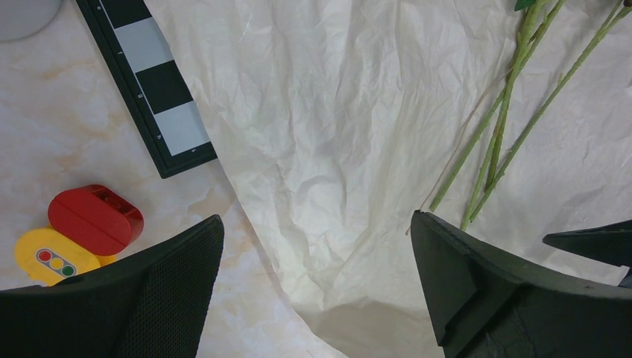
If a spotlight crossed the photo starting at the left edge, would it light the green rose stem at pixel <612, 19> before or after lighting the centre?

after

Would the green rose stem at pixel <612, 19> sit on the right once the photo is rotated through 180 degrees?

no

